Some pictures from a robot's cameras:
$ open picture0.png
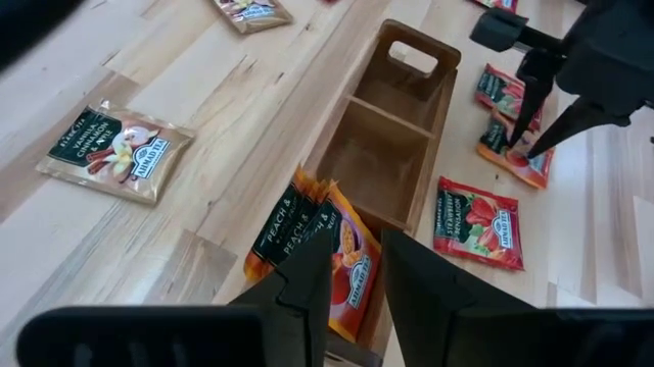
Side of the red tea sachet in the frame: right.
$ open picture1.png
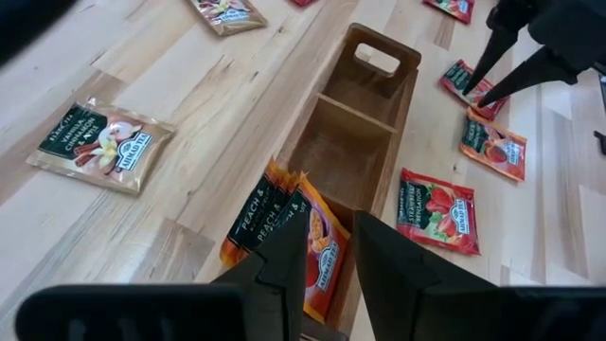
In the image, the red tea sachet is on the right.
